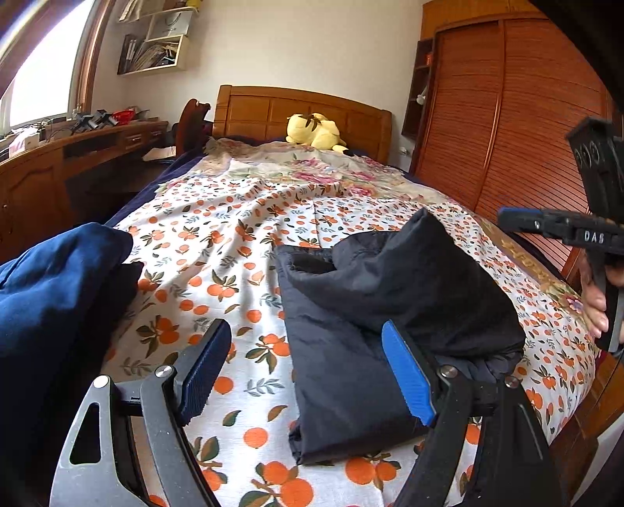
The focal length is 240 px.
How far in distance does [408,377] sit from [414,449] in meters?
0.14

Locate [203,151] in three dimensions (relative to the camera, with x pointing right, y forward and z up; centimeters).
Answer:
(-59.7, 120.2, 63.7)

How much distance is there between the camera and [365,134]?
1.72 m

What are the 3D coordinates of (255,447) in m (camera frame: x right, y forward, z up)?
(-0.039, 0.143, -0.145)

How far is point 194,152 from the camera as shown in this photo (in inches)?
42.13

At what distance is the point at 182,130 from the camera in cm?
93.0

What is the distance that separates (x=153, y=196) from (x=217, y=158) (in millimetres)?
597

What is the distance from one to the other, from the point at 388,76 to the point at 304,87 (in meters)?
0.77

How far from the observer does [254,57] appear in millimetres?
1337

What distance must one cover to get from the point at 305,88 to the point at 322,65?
0.26 meters

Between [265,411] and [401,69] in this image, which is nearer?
[265,411]

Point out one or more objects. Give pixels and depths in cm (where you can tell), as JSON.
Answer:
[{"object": "wooden wardrobe", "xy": [507, 129]}, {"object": "yellow plush toy", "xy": [314, 131], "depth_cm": 147.7}, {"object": "dark navy garment", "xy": [374, 308]}, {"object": "orange-print bedspread", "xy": [218, 257], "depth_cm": 37.1}]

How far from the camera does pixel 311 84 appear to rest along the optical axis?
1.54 m

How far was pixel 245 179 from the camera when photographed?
815 millimetres

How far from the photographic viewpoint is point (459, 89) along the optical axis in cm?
101.9

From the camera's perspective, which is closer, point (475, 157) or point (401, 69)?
point (475, 157)

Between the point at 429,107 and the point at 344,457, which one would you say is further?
the point at 429,107

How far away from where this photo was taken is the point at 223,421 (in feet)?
0.53
